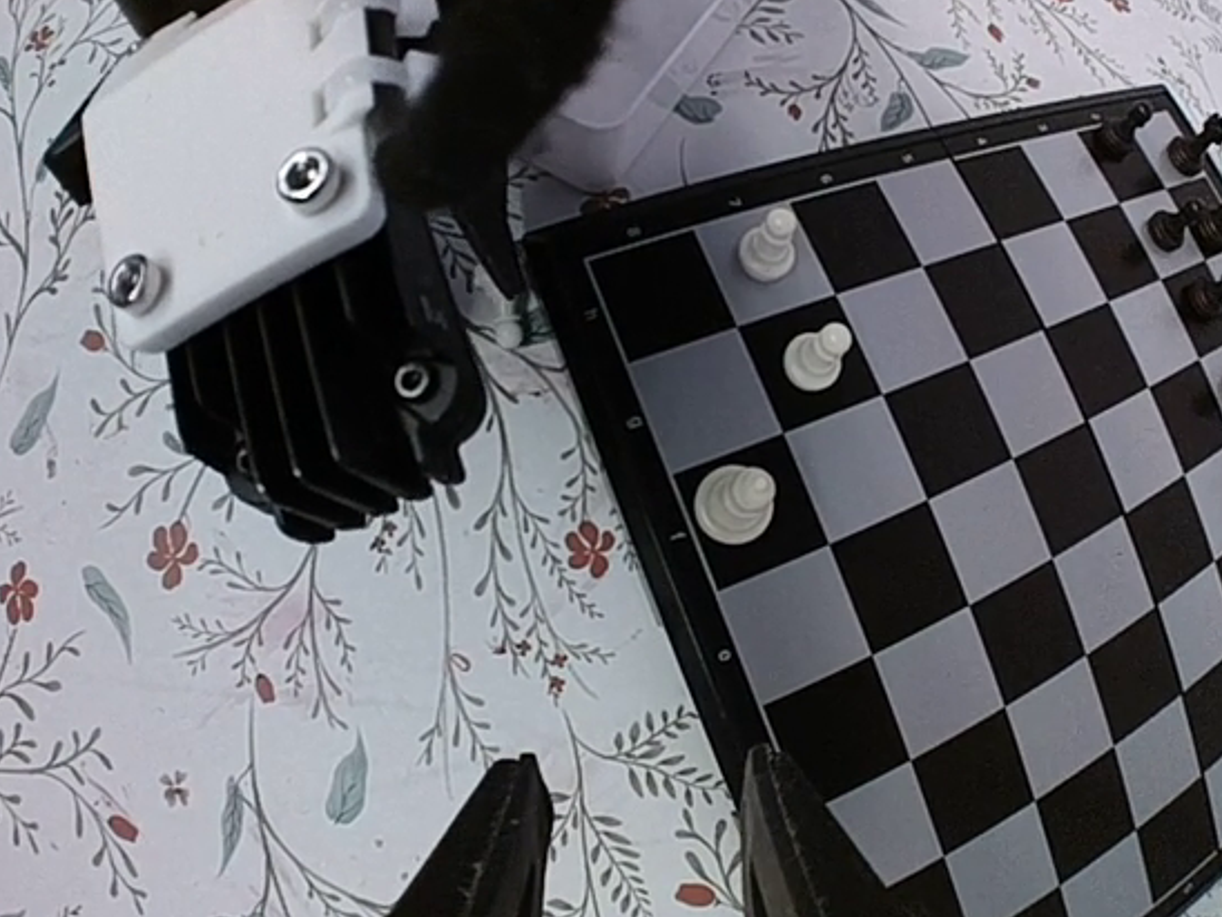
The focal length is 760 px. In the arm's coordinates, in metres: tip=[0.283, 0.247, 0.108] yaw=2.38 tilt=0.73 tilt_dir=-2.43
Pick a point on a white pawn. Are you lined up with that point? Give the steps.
White pawn: at (732, 498)
Going straight down, the gripper lands at: (605, 706)
Gap right in the picture: about 0.030 m
Gap up in the picture: about 0.052 m
Picture right, in the arm's axes = (cos(yaw), sin(yaw)) = (cos(2.38), sin(2.38)) = (-0.724, 0.690)
Picture up, in the arm's axes = (-sin(yaw), cos(yaw)) = (-0.690, -0.724)
Move = gap right * picture right + gap up * picture up = 0.030 * (-0.724, 0.690) + 0.052 * (-0.690, -0.724) = (-0.058, -0.017) m
New position = tip + move = (0.283, 0.247) + (-0.058, -0.017) = (0.225, 0.230) m
Distance to move = sqrt((-0.058)^2 + (-0.017)^2) = 0.060 m
Lined up (within 0.02 m)? 0.060 >= 0.02, so no
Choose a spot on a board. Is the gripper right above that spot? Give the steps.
Board: at (1015, 625)
Going straight down, the gripper lands at: (605, 706)
Gap right in the picture: about 0.112 m
Gap up in the picture: about 0.014 m
Picture right, in the arm's axes = (cos(yaw), sin(yaw)) = (cos(2.38), sin(2.38)) = (-0.724, 0.690)
Picture up, in the arm's axes = (-sin(yaw), cos(yaw)) = (-0.690, -0.724)
Move = gap right * picture right + gap up * picture up = 0.112 * (-0.724, 0.690) + 0.014 * (-0.690, -0.724) = (-0.091, 0.067) m
New position = tip + move = (0.283, 0.247) + (-0.091, 0.067) = (0.192, 0.314) m
Distance to move = sqrt((-0.091)^2 + 0.067^2) = 0.113 m
Lined up (within 0.02 m)? 0.113 >= 0.02, so no
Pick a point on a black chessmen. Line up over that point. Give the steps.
Black chessmen: at (1189, 152)
Going straight down, the gripper lands at: (605, 706)
Gap right in the picture: about 0.229 m
Gap up in the picture: about 0.178 m
Picture right, in the arm's axes = (cos(yaw), sin(yaw)) = (cos(2.38), sin(2.38)) = (-0.724, 0.690)
Picture up, in the arm's axes = (-sin(yaw), cos(yaw)) = (-0.690, -0.724)
Move = gap right * picture right + gap up * picture up = 0.229 * (-0.724, 0.690) + 0.178 * (-0.690, -0.724) = (-0.289, 0.029) m
New position = tip + move = (0.283, 0.247) + (-0.289, 0.029) = (-0.006, 0.276) m
Distance to move = sqrt((-0.289)^2 + 0.029^2) = 0.290 m
Lined up to begin with (within 0.02 m)? 0.290 >= 0.02, so no
